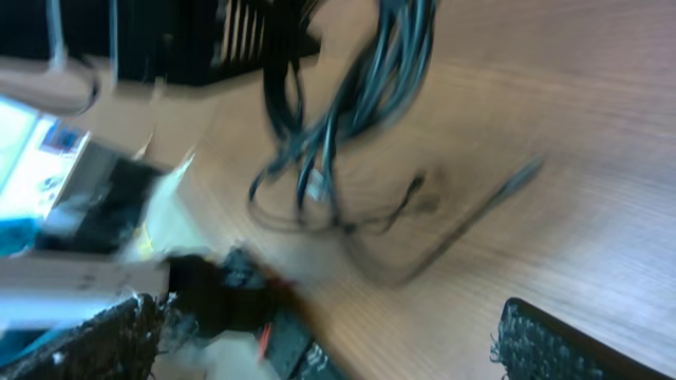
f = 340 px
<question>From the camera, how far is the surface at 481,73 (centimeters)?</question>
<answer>About 38.8 cm</answer>
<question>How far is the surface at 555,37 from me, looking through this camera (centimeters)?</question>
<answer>About 34.4 cm</answer>
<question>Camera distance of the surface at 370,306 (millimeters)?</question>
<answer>About 379 mm</answer>
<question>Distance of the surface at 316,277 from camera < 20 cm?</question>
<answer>No</answer>
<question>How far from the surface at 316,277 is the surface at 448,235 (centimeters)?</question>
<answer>About 18.6 cm</answer>
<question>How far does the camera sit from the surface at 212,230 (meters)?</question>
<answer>About 0.684 m</answer>
